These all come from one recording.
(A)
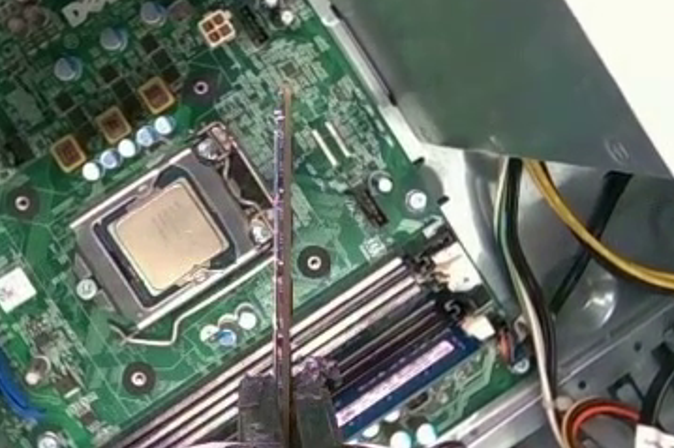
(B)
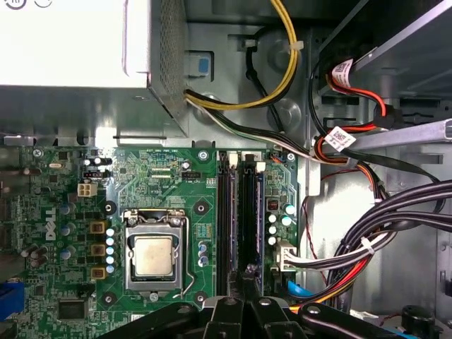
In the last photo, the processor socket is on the left.
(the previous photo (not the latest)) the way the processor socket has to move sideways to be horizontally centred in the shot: right.
